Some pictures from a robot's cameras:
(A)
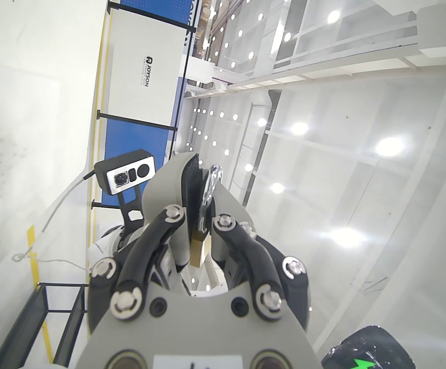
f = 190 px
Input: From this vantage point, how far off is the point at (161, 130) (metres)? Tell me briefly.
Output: 2.84 meters from the camera.
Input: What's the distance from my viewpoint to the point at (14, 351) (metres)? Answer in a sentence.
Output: It's about 1.17 meters away.
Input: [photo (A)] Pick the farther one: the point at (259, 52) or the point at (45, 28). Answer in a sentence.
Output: It would be the point at (259, 52).
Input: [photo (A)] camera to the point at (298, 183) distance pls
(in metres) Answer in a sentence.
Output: I'd say 7.74 meters.
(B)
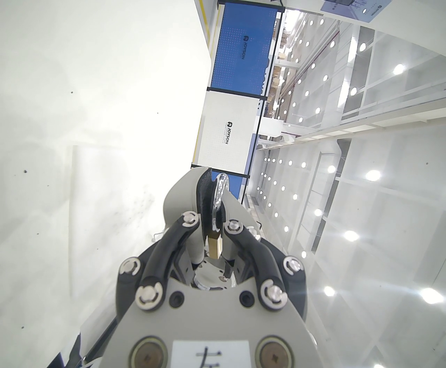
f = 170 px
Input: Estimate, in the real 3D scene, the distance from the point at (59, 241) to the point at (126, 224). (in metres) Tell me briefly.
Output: About 0.13 meters apart.
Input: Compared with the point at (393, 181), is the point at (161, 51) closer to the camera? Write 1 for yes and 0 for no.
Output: 1
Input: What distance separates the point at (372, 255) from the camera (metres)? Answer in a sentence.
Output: That's 5.39 meters.
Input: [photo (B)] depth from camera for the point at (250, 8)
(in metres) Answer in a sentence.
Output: It's about 2.49 meters away.
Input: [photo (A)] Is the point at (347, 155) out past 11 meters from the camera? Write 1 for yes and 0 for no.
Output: 0
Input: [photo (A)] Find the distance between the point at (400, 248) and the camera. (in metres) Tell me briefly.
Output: Approximately 5.22 meters.
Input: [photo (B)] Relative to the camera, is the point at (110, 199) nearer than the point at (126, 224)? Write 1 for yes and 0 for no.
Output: 1
